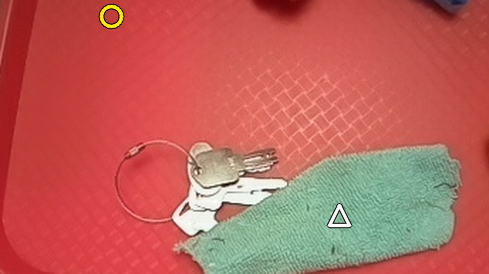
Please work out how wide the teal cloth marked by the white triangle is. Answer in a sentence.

The true width of the teal cloth marked by the white triangle is 66 mm.

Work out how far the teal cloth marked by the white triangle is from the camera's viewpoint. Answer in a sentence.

The z-distance from the camera to the teal cloth marked by the white triangle is 300 mm.

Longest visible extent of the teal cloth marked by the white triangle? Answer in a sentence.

At its longest, the teal cloth marked by the white triangle measures roughly 175 mm.

